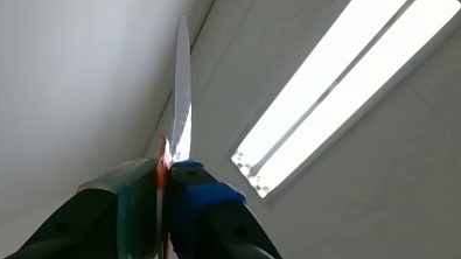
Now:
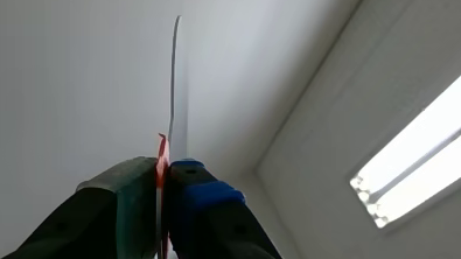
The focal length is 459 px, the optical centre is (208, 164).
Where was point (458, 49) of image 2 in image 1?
[307, 27]
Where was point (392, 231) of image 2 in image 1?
[273, 199]
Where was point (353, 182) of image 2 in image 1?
[234, 158]
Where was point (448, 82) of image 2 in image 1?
[303, 57]
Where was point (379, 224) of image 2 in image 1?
[262, 194]
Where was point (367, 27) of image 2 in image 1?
[228, 10]
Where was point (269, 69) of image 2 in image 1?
[140, 57]
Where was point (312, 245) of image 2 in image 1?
hidden
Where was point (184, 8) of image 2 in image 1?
[43, 0]
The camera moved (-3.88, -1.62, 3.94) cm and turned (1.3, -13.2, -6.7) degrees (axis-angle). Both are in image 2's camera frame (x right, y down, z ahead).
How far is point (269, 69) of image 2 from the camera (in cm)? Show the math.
In image 1: (140, 57)
Lens distortion: small
With the camera's turn undone = (140, 57) rotated by (-1.3, 13.2, 6.7) degrees = (258, 67)
Parallax in x = 258 - 269 = -11 px
Pixels from centre = 258 - 208 = 50 px
Depth = (focal length · move right - pixels from centre · move ahead) / parallax = (459 · (-3.88) - 50 · 3.94) / (-11) = (-1780.92 - 197) / (-11) = -1977.92 / (-11) = 179.8 cm
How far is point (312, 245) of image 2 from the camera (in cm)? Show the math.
In image 1: hidden, so can't triangulate
Depth ≈ 240.4 cm
